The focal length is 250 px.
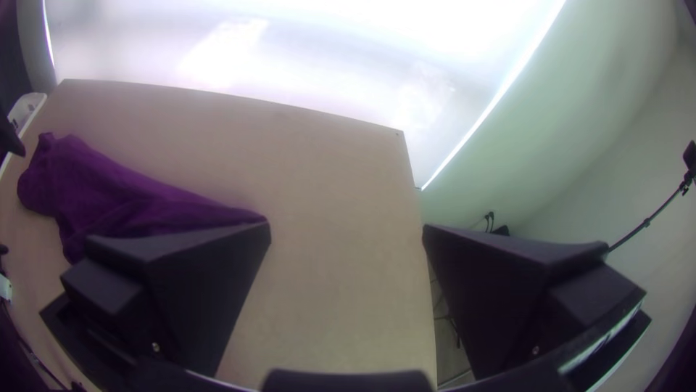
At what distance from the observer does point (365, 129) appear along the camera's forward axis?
1.951 ft

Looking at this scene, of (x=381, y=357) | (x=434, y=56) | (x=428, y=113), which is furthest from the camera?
(x=428, y=113)

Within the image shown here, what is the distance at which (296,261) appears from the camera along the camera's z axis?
1.178ft

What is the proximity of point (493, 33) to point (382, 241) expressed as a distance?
597mm

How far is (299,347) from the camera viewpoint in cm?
27.7

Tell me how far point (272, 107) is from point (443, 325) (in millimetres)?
1389

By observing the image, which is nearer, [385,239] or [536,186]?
[385,239]

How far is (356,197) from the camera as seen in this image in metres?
0.467

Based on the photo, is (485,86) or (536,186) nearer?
(485,86)

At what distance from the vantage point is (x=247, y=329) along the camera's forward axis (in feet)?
0.891

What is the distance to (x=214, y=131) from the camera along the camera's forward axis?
0.462 meters

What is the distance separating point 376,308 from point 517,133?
0.810m

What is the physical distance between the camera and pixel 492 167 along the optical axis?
940 millimetres

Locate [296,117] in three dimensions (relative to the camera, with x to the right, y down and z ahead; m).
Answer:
(-0.120, -0.112, 0.553)

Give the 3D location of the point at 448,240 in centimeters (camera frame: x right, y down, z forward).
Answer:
(3.7, 2.8, 8.5)

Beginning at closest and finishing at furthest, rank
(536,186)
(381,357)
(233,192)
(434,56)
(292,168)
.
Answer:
(381,357)
(233,192)
(292,168)
(434,56)
(536,186)

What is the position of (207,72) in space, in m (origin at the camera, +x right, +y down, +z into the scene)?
(-0.416, -0.275, 0.613)

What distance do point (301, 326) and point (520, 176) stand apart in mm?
1137

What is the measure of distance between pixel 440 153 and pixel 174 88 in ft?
2.924

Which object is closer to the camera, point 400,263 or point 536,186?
point 400,263

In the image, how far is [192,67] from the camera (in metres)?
0.594

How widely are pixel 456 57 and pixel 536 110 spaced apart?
0.401m

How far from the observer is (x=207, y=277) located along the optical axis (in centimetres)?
5.8
